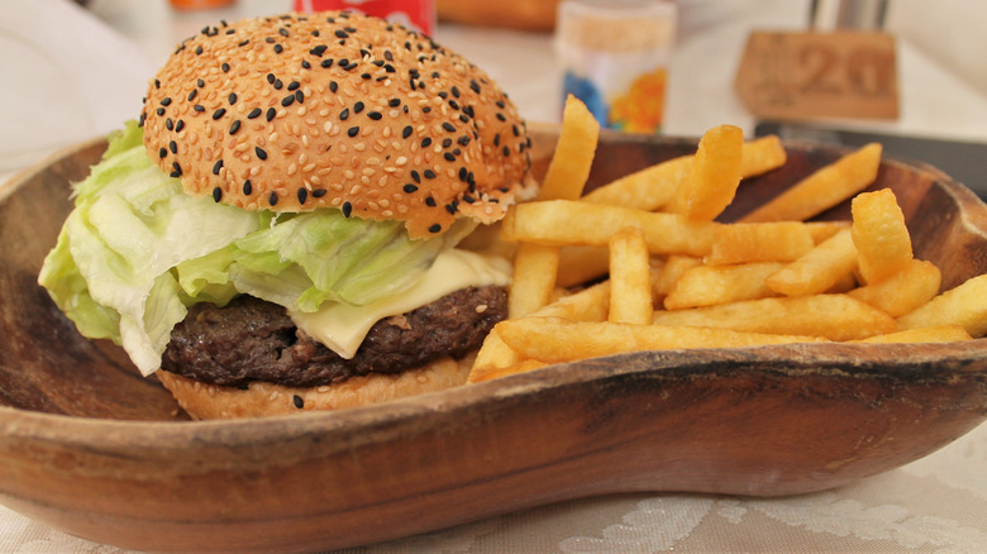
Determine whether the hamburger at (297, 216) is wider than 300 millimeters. No.
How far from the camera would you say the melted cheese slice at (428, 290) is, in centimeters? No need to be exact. 31 centimeters.
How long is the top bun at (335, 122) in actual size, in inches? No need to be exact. 4 inches.
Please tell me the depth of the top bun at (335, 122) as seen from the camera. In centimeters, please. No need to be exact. 30 centimeters.
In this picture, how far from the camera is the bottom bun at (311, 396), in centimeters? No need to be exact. 30 centimeters.
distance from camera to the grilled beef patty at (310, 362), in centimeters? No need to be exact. 30 centimeters.
